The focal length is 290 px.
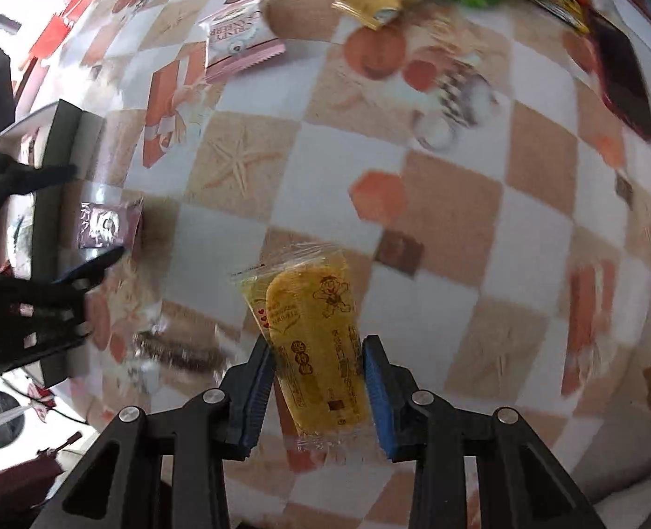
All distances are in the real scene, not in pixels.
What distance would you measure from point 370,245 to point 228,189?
79 mm

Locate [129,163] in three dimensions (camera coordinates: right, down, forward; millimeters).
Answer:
(-131, -69, 151)

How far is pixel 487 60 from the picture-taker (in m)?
0.121

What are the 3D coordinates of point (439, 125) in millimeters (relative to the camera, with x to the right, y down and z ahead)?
(60, -73, 129)

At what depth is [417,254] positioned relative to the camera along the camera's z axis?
134 mm

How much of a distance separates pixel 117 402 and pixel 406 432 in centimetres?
22.0

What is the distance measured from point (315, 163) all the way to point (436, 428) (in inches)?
4.91

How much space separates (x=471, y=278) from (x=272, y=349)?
10.1 cm

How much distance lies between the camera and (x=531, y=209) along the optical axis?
125mm

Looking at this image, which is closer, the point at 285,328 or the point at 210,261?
the point at 285,328

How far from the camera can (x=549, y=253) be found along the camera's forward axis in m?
0.125

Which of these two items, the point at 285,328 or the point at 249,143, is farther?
the point at 249,143

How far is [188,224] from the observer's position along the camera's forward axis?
14.7cm

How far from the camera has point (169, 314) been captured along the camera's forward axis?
151mm

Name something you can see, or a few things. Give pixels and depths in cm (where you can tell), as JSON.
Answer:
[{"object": "yellow snack packet", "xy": [311, 323], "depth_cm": 10.2}, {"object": "tray wall", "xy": [48, 211]}, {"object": "pink-and-white cracker bag", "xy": [236, 38], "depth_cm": 12.9}, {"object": "small yellow packet", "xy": [374, 6]}]

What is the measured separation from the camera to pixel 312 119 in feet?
0.447

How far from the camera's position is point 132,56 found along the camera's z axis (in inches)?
5.87

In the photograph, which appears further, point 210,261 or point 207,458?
point 210,261
